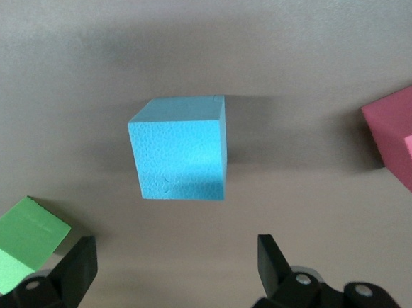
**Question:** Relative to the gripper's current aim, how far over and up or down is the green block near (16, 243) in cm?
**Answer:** Shift it 15.8 centimetres left and 5.0 centimetres down.

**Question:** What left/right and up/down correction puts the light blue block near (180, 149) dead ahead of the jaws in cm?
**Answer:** Jog 0.1 centimetres right and 5.2 centimetres up.

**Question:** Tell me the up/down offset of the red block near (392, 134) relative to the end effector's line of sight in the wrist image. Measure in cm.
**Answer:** It's 6.2 centimetres up.

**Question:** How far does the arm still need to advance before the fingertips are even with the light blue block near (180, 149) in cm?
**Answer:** Still 1.4 centimetres.

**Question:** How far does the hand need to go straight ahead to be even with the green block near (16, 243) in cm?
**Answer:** 9.0 centimetres along the approach axis.

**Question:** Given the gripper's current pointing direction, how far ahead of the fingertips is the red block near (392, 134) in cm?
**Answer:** 0.9 centimetres ahead.

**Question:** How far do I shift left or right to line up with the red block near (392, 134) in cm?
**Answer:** Estimate: 13.2 centimetres right.

